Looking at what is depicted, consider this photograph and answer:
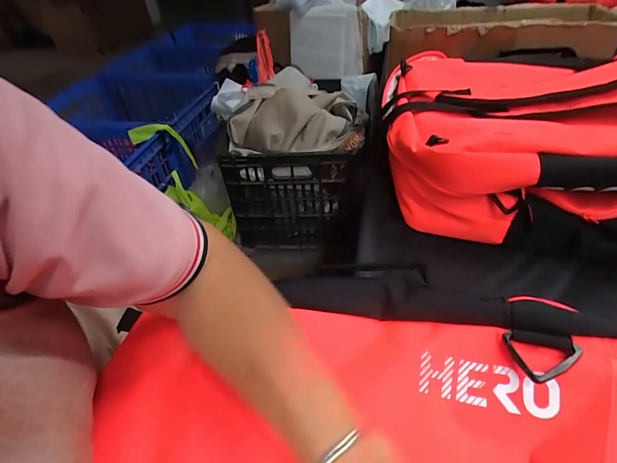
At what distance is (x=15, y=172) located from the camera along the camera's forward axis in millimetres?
169

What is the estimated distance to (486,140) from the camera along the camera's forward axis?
0.38m

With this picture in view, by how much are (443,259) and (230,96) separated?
64.7 cm

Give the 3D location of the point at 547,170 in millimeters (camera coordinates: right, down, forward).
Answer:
(246, -63, 361)

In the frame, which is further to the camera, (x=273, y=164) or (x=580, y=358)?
(x=273, y=164)

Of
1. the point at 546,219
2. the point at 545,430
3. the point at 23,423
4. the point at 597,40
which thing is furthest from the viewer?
the point at 597,40

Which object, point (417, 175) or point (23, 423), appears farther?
point (417, 175)

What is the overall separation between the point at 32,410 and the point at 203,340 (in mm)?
118

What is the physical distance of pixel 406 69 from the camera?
598mm

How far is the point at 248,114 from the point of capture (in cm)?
84.4

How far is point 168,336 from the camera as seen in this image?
1.090ft

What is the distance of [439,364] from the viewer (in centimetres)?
28.8

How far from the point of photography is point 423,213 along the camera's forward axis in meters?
0.45

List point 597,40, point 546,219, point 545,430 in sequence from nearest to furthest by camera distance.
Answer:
point 545,430
point 546,219
point 597,40

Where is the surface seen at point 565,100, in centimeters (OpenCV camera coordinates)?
(34.5, -17.6, 47.2)

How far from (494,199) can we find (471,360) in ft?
0.63

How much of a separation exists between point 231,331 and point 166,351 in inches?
3.64

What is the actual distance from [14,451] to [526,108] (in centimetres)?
59.9

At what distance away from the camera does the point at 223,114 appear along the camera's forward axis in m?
0.86

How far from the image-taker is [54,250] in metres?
0.18

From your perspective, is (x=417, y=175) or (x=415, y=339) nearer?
(x=415, y=339)

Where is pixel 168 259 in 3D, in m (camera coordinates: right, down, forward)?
(-0.097, 0.019, 0.244)

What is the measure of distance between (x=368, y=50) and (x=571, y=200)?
2.938 feet
